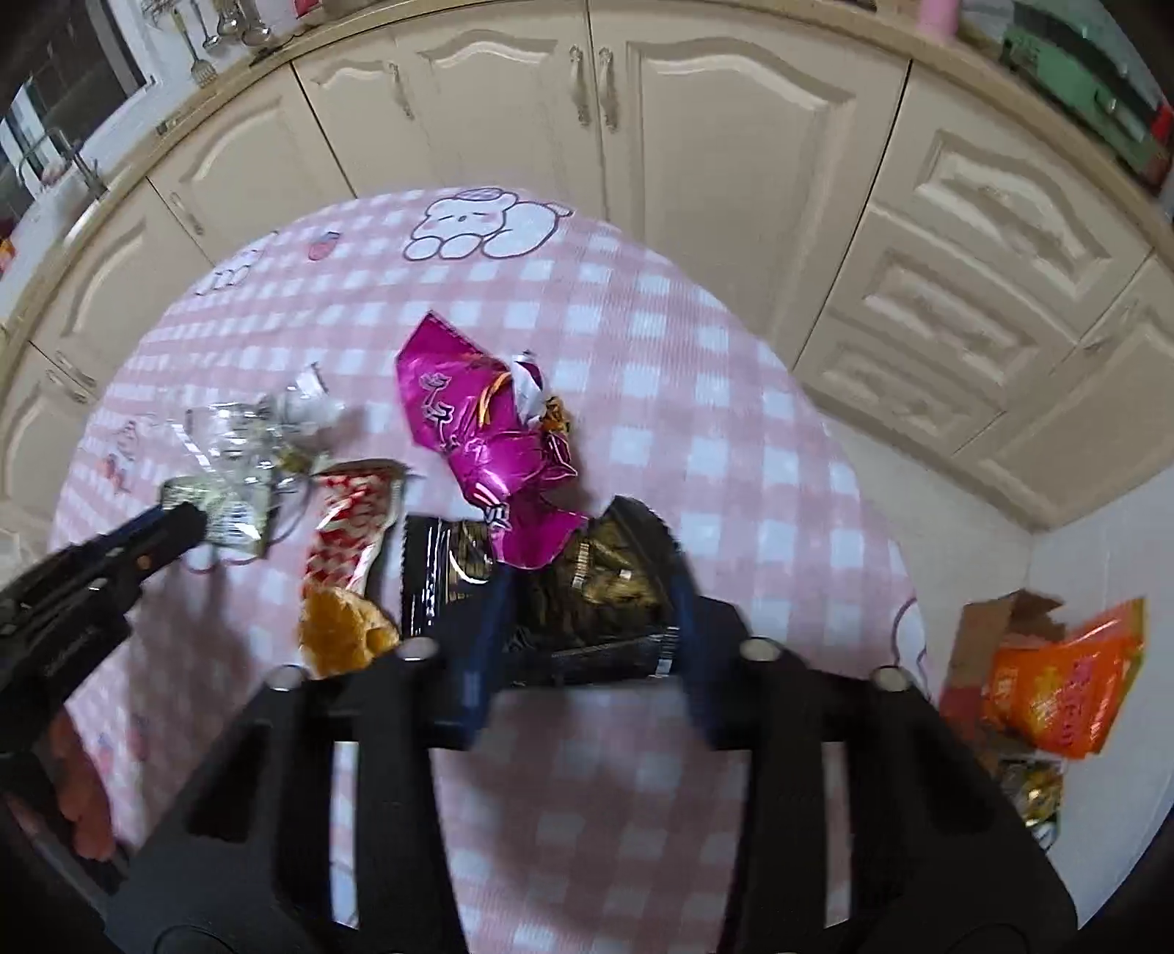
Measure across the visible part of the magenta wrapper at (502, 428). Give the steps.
Actual size ≈ 3.2 cm
Opposite edges: (448, 467), (544, 400)
Size in the image = √((544 - 448)² + (467 - 400)²) = 117 px
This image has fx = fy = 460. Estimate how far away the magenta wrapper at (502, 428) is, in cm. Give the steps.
Depth = focal length × actual size / size in the image = 460 × 3.2 / 117 = 12.6 cm
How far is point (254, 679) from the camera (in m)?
0.12
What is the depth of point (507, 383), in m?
0.12
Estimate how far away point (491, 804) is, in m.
0.10
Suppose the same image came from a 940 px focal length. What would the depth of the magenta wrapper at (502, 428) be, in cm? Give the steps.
Depth = focal length × actual size / size in the image = 940 × 3.2 / 117 = 25.7 cm
